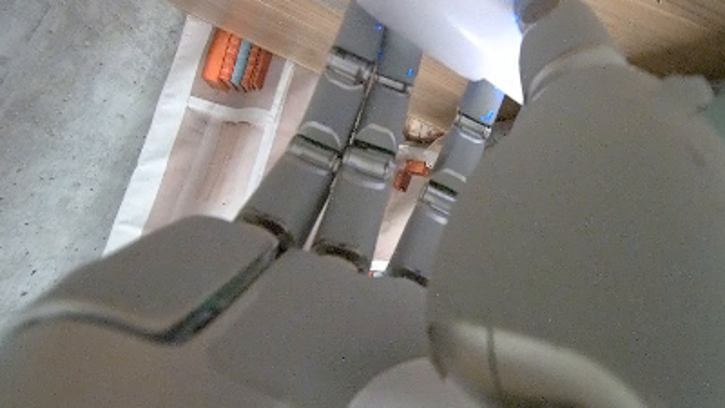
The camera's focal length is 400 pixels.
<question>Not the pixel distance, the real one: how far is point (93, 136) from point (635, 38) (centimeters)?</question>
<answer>77.0 cm</answer>
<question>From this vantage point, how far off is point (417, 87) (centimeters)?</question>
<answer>55.4 cm</answer>
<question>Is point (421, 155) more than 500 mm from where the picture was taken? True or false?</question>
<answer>True</answer>
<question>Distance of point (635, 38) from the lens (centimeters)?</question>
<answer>26.9 cm</answer>
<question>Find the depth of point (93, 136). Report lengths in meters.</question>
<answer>0.726 m</answer>
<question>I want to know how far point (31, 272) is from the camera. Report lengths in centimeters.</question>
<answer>73.3 cm</answer>
